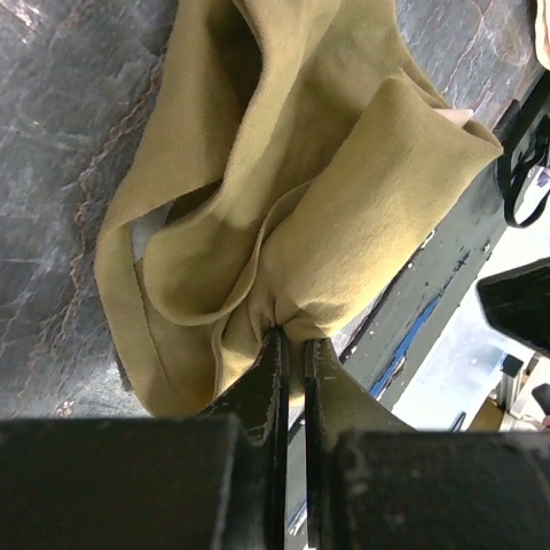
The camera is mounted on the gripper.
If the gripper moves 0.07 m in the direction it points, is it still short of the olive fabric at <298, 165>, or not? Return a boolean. False
